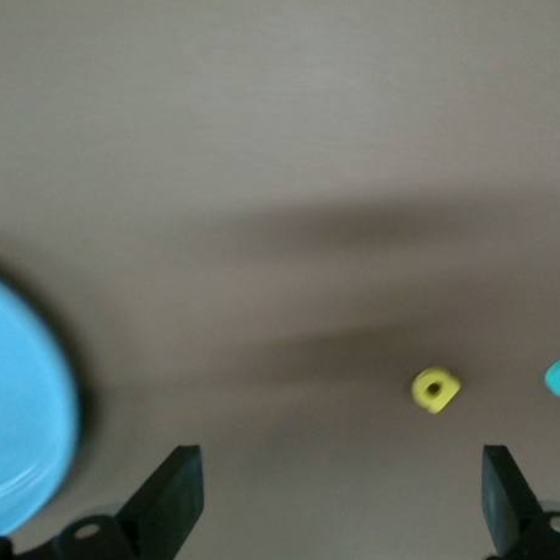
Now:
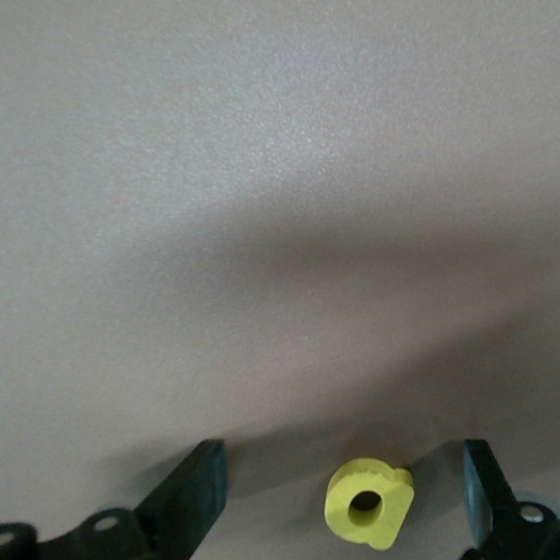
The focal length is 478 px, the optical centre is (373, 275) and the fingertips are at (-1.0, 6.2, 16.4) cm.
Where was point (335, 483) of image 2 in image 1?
[423, 375]
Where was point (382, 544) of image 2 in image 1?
[435, 410]
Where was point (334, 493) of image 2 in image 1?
[420, 381]
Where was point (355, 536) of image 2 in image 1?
[424, 403]
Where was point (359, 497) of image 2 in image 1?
[431, 385]
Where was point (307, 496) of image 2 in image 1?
[405, 379]
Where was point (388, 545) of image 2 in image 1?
[438, 411]
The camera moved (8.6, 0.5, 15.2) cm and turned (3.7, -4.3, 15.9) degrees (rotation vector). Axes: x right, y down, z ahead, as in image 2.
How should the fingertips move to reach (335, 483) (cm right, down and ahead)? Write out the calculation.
Match in image 1: (423, 375)
Lens distortion: small
With the camera's turn undone = (423, 375) rotated by (-3.7, 4.3, -15.9) degrees = (491, 386)
Shift in x = 491 - 335 = 156 px
Pixels from centre = 491 - 373 = 118 px
Depth = (focal length * move right - pixels from centre * move ahead) / shift = (478 * 8.6 - 118 * 15.2) / 156 = (4110.8 - 1793.6) / 156 = 2317.2 / 156 = 14.9 cm
Right of the camera = (x - centre x) * depth / focal length = (335 - 373) * 14.9 / 478 = -1.2 cm
Down from the camera = (y - centre y) * depth / focal length = (483 - 275) * 14.9 / 478 = 6.5 cm
From the fingertips = (right, down, depth) - fingertips = (-1.2, 6.5, 14.9) - (-1.0, 6.2, 16.4) = (-0.2, 0.3, -1.5) cm
Would the fingertips close on that exact spot? yes
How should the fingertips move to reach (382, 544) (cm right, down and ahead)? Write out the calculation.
Match in image 1: (435, 410)
Lens distortion: small
With the camera's turn undone = (435, 410) rotated by (-3.7, 4.3, -15.9) degrees = (513, 418)
Shift in x = 513 - 382 = 131 px
Pixels from centre = 513 - 373 = 140 px
Depth = (focal length * move right - pixels from centre * move ahead) / shift = (478 * 8.6 - 140 * 15.2) / 131 = (4110.8 - 2128) / 131 = 1982.8 / 131 = 15.1 cm
Right of the camera = (x - centre x) * depth / focal length = (382 - 373) * 15.1 / 478 = 0.3 cm
Down from the camera = (y - centre y) * depth / focal length = (544 - 275) * 15.1 / 478 = 8.5 cm
From the fingertips = (right, down, depth) - fingertips = (0.3, 8.5, 15.1) - (-1.0, 6.2, 16.4) = (1.3, 2.3, -1.3) cm
Would the fingertips close on that exact spot? no
